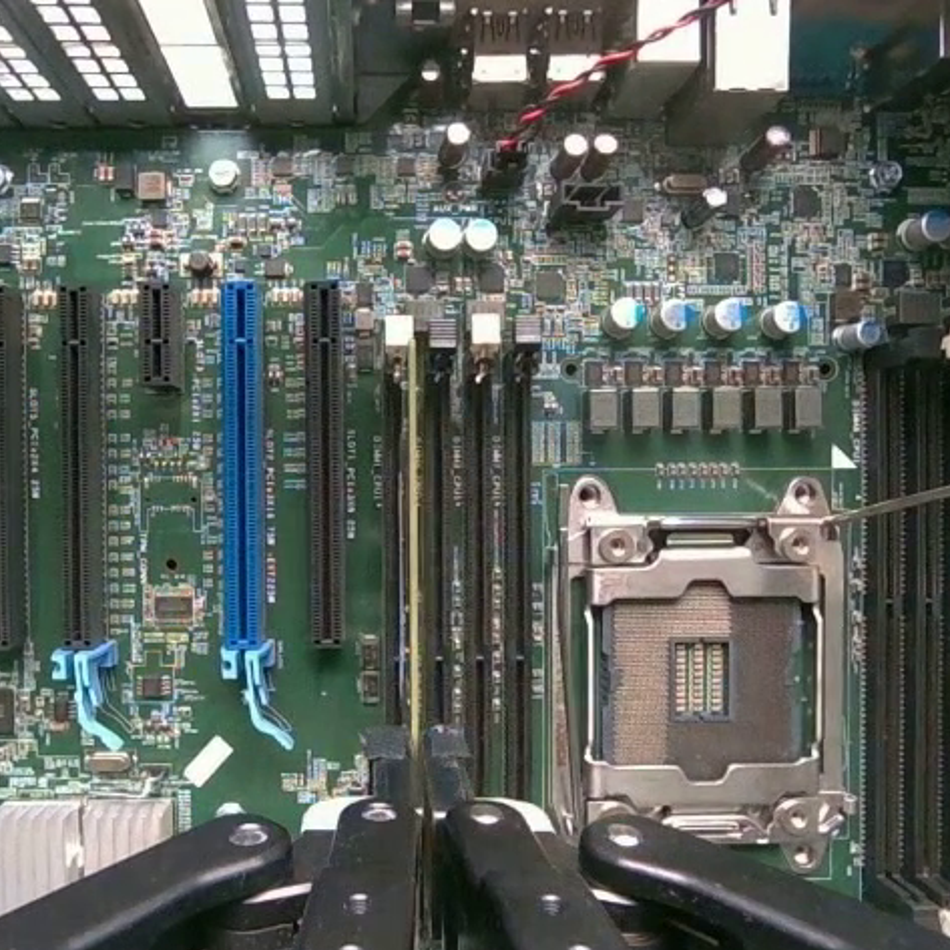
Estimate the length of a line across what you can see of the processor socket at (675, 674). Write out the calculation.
Actual size ≈ 6.9 cm
Edge pixels: (579, 679), (844, 666)
Size in the image = √((844 − 579)² + (679 − 666)²) = 265 px
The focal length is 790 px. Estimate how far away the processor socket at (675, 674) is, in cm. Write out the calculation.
Distance = focal length × actual size / size in the image = 790 × 6.9 / 265 = 20.6 cm
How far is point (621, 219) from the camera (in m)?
0.202
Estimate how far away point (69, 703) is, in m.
0.203
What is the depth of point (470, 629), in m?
0.201
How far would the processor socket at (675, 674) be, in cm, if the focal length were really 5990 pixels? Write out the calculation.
Distance = focal length × actual size / size in the image = 5990 × 6.9 / 265 = 156.0 cm
